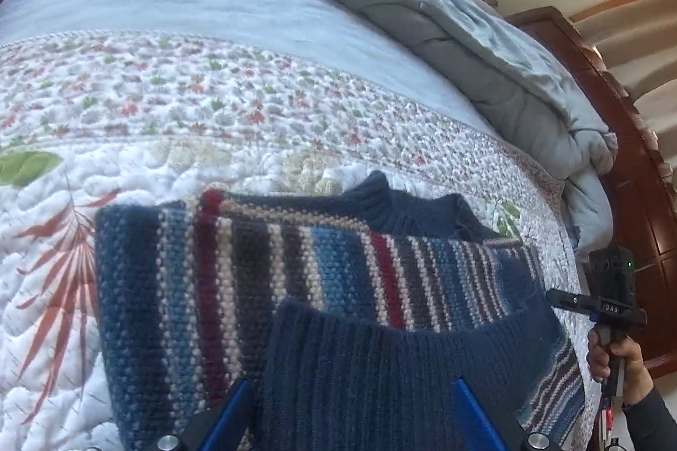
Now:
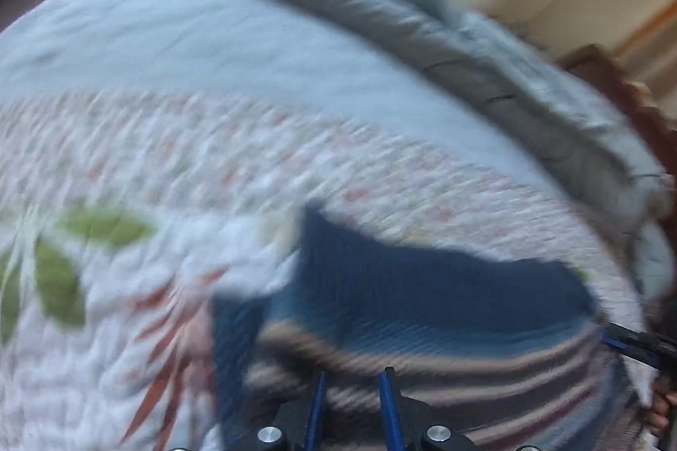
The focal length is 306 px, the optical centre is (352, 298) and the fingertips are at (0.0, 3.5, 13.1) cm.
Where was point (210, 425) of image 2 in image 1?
[97, 350]
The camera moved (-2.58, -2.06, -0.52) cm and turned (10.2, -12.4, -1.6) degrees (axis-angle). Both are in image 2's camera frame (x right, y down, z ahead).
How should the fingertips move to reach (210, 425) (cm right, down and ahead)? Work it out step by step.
Match in image 1: (97, 350)
Lens distortion: too large to triangulate
Depth ≈ 12.4 cm
Right of the camera ≈ -6.7 cm
Down from the camera ≈ 6.0 cm
From the fingertips = (right, down, depth) - fingertips = (-6.7, 6.0, 12.4) - (0.0, 3.5, 13.1) = (-6.7, 2.5, -0.7) cm
Is that point where the fingertips would close? no
